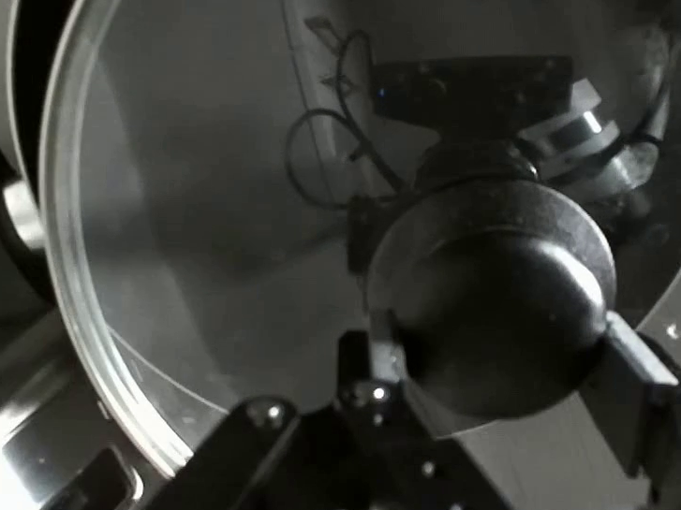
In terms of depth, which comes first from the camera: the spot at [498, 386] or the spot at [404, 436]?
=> That's the spot at [404, 436].
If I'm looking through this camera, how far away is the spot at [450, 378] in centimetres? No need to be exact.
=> 16 centimeters from the camera.
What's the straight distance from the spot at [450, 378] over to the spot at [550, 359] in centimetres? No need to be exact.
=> I'd say 2 centimeters.
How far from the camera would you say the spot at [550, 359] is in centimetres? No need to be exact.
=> Maybe 15 centimeters.
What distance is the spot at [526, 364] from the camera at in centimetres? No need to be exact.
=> Estimated at 15 centimeters.
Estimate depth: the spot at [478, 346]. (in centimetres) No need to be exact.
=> The spot at [478, 346] sits about 15 centimeters away.
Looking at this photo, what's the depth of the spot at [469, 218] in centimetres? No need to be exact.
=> About 16 centimeters.
